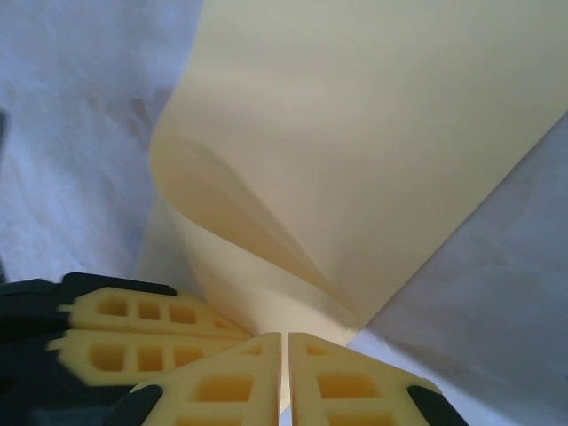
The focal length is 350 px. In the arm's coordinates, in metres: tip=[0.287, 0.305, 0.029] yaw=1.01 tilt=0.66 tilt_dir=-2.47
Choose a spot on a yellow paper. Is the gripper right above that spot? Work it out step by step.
Yellow paper: at (332, 133)
Spot straight below the gripper: (320, 320)
Error right in the picture ~ 0.004 m
Error up in the picture ~ 0.056 m
Picture right, in the arm's axes = (cos(yaw), sin(yaw)) = (cos(1.01), sin(1.01)) = (0.532, 0.847)
Picture up, in the arm's axes = (-sin(yaw), cos(yaw)) = (-0.847, 0.532)
Move = error right * picture right + error up * picture up = 0.004 * (0.532, 0.847) + 0.056 * (-0.847, 0.532) = (-0.045, 0.033) m
Target = tip + move = (0.287, 0.305) + (-0.045, 0.033) = (0.242, 0.338) m
Distance to move = sqrt((-0.045)**2 + 0.033**2) = 0.056 m
Lined up (within 0.02 m)? 0.056 >= 0.02, so no
